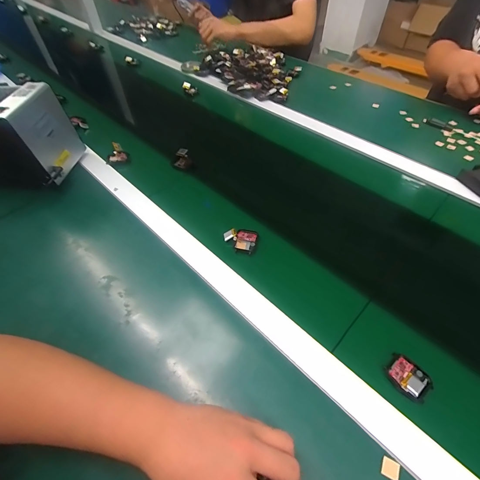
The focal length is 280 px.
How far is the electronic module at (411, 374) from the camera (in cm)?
32.1
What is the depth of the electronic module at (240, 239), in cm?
45.1
